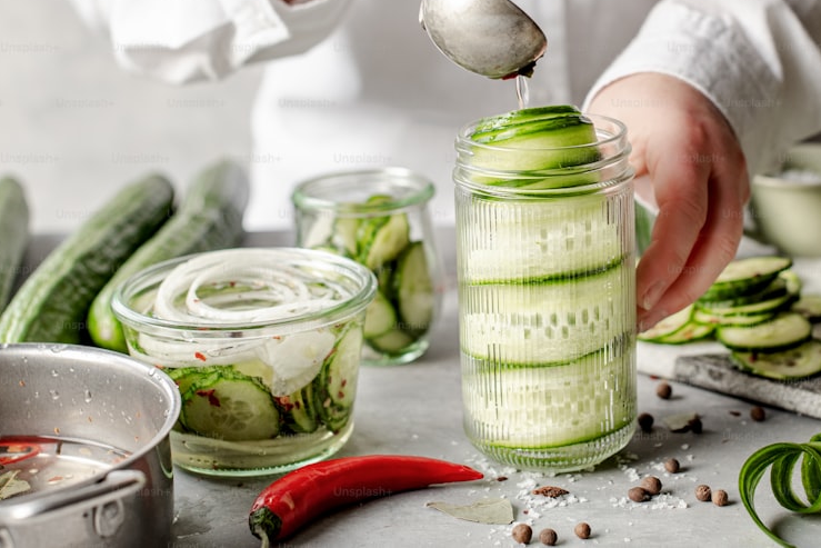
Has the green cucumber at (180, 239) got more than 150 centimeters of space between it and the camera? No
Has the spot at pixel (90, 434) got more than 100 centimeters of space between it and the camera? No
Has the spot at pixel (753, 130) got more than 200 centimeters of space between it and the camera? No
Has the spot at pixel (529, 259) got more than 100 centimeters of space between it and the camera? No
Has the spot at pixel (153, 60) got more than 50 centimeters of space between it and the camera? Yes
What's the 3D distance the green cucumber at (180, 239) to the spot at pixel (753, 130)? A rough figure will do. 34 centimeters
